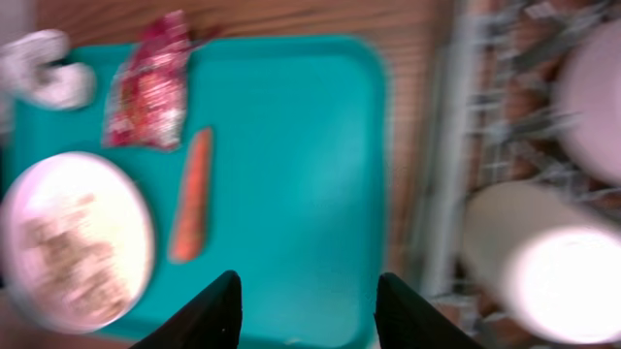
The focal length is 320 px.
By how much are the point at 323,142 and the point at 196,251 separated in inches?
6.25

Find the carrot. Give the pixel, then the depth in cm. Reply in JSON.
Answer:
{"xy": [191, 195], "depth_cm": 29.9}

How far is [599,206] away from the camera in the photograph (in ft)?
0.78

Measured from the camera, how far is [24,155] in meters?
0.36

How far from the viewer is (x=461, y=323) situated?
25.9 centimetres

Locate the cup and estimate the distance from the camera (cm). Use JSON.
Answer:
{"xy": [553, 262], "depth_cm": 14.3}

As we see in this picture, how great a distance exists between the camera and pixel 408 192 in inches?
10.90

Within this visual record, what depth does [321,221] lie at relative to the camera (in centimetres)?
29.4

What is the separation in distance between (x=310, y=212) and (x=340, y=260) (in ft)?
0.17

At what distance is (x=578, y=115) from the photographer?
196mm

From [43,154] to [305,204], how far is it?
31.3cm

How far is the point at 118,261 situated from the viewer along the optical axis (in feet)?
1.08

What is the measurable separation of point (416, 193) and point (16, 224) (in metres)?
0.43

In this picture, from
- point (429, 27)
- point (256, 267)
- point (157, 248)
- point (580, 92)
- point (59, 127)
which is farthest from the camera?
point (59, 127)

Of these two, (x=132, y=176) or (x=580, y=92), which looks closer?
(x=580, y=92)

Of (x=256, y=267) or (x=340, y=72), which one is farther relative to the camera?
(x=256, y=267)

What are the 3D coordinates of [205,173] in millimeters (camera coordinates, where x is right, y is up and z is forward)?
(-100, 0, 308)

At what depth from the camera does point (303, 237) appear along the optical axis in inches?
11.73

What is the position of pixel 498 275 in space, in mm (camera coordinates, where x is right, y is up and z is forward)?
(97, -53, 159)
